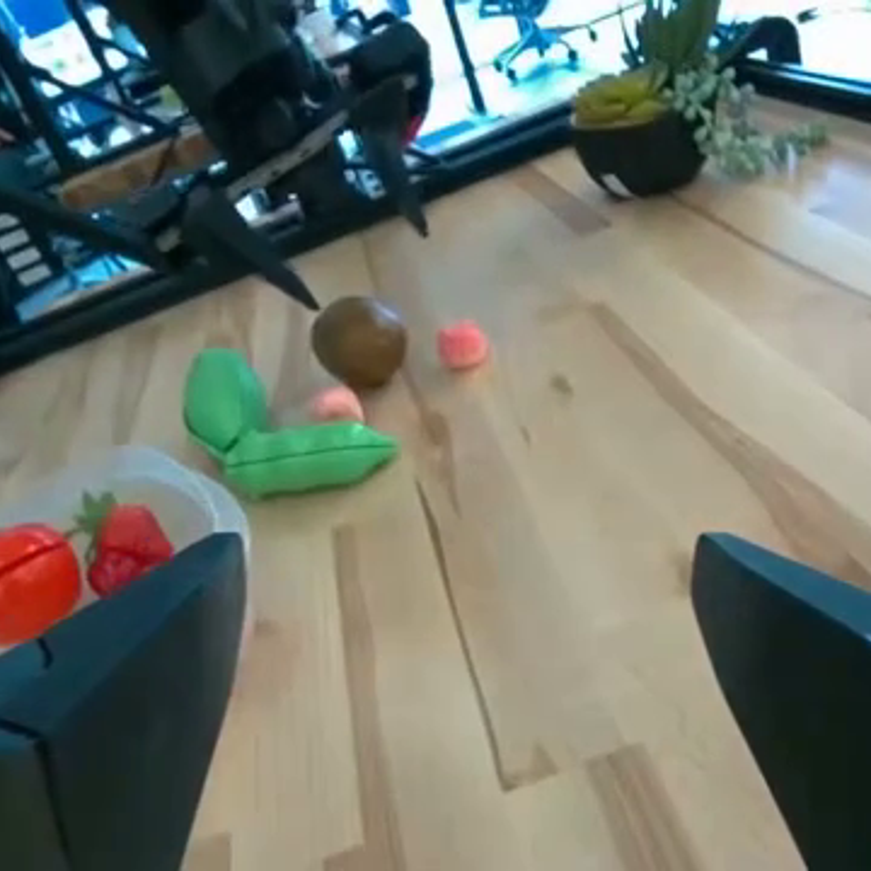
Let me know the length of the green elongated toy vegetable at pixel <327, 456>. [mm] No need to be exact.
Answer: Around 86mm
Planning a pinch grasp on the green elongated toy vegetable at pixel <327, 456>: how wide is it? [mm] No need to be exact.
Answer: Around 30mm
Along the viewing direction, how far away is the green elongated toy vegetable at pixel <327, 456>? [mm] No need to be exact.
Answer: Around 376mm
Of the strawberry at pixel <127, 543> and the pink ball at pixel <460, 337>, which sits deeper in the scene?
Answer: The pink ball
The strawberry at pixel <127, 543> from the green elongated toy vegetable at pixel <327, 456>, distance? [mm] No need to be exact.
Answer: Around 101mm
